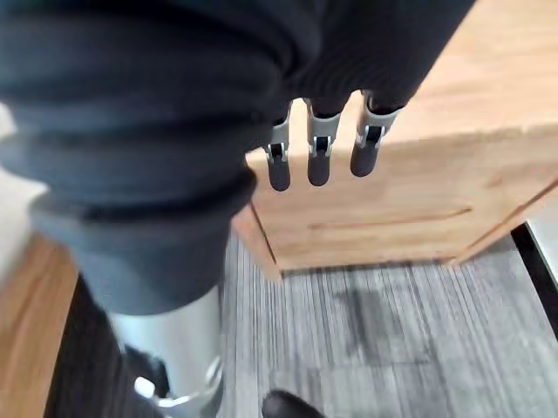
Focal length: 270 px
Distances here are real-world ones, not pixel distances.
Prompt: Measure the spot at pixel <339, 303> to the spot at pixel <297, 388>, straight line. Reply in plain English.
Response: Going straight from the spot at pixel <339, 303> to the spot at pixel <297, 388> covers 24.5 cm.

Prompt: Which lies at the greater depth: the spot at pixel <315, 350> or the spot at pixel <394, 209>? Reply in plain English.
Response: Of the spot at pixel <315, 350> and the spot at pixel <394, 209>, the more distant from the viewpoint is the spot at pixel <315, 350>.

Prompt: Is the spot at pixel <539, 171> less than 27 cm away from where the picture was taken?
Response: No

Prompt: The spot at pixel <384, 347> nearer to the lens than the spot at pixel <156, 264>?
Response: No

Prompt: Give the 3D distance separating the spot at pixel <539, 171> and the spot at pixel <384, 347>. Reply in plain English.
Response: The spot at pixel <384, 347> lies at a distance from the spot at pixel <539, 171> of about 53.1 cm.

